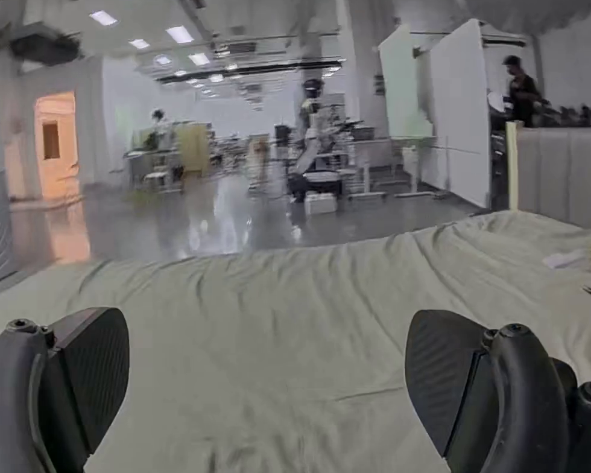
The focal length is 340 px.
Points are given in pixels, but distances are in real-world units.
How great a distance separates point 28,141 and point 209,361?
7.73 m

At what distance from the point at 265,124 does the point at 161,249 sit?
4.87m

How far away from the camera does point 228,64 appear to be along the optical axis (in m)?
6.95

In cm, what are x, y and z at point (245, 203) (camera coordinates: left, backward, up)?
(68.5, -469.6, 45.4)

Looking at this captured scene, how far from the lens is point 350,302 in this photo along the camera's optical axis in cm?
84.0

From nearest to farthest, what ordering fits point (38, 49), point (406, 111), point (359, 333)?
point (359, 333)
point (406, 111)
point (38, 49)

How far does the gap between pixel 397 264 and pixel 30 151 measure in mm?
7719

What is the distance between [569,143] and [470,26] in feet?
7.28

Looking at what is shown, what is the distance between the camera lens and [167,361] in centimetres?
63.2

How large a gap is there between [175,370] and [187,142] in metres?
6.81

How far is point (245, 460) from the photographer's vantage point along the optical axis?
16.30 inches

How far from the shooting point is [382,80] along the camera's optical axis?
18.159 ft

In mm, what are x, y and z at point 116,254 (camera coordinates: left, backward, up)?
(1627, -2894, -231)

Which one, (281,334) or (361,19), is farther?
(361,19)

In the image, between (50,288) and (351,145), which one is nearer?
(50,288)

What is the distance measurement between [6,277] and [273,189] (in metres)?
4.00

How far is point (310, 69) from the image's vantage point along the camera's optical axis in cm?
686.3

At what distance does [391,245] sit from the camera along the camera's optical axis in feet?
3.86

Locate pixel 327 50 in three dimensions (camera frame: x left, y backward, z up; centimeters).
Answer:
(-77.1, -685.6, 410.1)

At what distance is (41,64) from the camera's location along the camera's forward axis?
5490 millimetres

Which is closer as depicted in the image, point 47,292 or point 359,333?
point 359,333

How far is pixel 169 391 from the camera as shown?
1.805 ft

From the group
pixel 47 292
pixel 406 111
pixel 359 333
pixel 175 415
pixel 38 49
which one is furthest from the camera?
pixel 38 49
